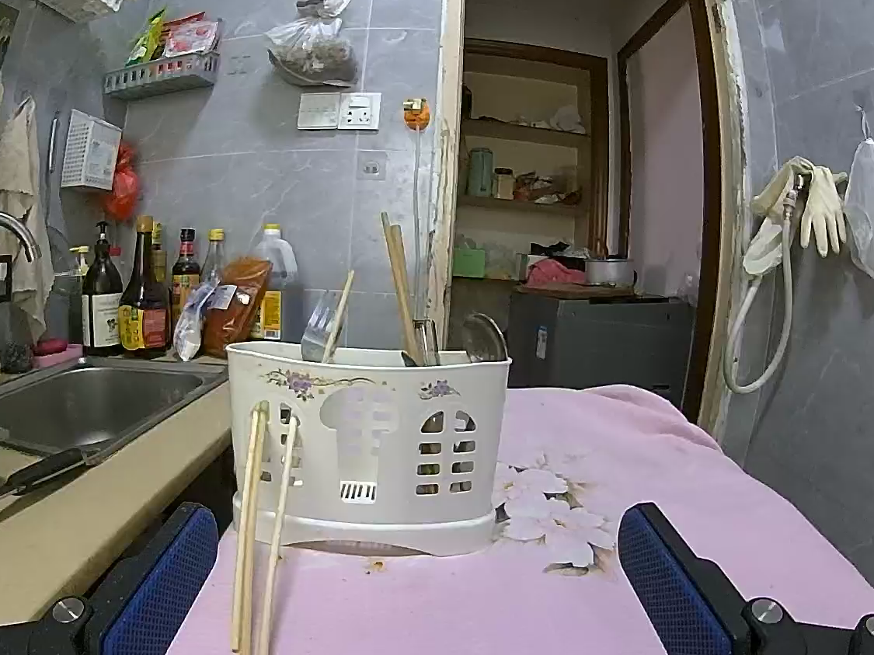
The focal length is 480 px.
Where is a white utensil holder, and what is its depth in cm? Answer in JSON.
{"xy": [395, 455], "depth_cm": 28.7}
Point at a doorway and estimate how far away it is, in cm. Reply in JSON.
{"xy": [602, 182], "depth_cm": 203.7}
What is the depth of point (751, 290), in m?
0.835
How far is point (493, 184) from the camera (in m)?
2.151
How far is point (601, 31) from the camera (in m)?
1.844
